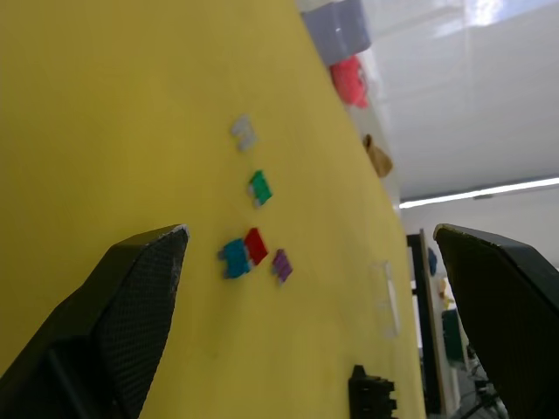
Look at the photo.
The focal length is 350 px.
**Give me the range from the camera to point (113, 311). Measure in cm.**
5.8

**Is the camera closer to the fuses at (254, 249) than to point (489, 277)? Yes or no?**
no

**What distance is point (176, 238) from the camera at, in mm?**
88

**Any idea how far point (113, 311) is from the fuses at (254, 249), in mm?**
136

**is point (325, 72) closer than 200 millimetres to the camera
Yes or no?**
no

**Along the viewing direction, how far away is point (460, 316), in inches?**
3.3

